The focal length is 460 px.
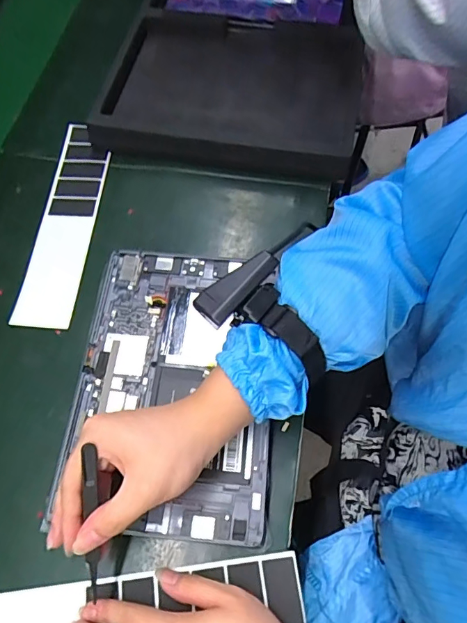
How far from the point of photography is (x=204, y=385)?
0.332m

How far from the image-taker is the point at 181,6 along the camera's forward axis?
63.2 centimetres

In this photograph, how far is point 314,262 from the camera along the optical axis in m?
0.350

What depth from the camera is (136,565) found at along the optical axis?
1.124ft

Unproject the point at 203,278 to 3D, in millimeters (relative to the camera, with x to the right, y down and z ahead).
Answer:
(-29, -32, 445)

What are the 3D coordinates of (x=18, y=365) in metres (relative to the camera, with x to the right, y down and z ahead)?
(-0.199, 0.050, 0.420)

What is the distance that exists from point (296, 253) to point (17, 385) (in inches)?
10.84

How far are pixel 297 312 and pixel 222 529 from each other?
0.573 feet

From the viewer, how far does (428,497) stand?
29.9 centimetres

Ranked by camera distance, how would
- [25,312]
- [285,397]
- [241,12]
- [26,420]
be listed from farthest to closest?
[241,12]
[25,312]
[26,420]
[285,397]

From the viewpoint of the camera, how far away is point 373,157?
1.526 meters

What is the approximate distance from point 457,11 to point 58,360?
419 millimetres

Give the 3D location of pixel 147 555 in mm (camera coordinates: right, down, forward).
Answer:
(-67, 190, 345)

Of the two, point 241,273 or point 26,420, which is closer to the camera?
point 241,273

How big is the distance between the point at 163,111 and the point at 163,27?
140 millimetres

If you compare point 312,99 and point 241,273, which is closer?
point 241,273

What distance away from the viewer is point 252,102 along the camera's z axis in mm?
556

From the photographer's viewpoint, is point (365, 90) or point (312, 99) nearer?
point (312, 99)

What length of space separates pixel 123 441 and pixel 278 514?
0.476ft

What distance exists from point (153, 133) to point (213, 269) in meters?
0.174

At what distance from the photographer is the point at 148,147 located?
52.2 centimetres

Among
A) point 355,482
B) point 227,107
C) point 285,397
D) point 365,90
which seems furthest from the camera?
point 365,90

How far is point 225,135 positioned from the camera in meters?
0.505
